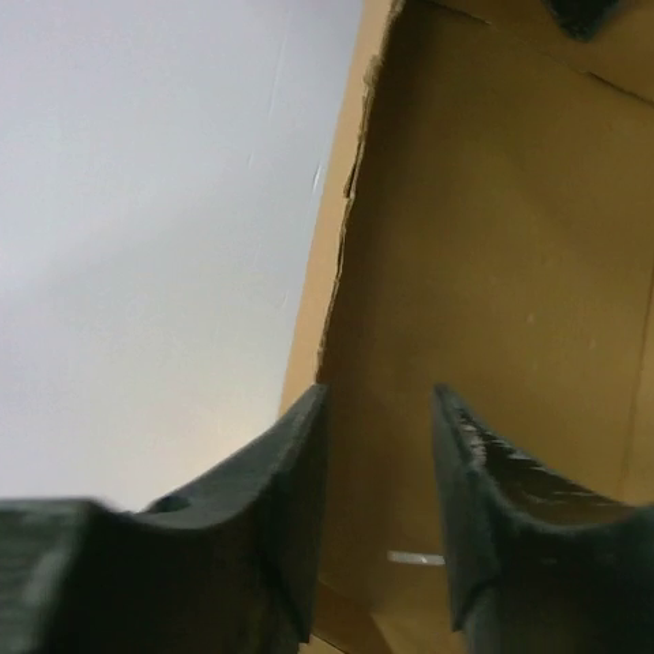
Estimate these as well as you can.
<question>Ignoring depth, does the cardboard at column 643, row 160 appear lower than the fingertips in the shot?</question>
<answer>Nope.</answer>
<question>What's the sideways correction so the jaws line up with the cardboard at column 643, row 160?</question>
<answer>Right 148 millimeters.</answer>
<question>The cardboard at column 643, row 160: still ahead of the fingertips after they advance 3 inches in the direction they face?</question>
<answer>Yep.</answer>
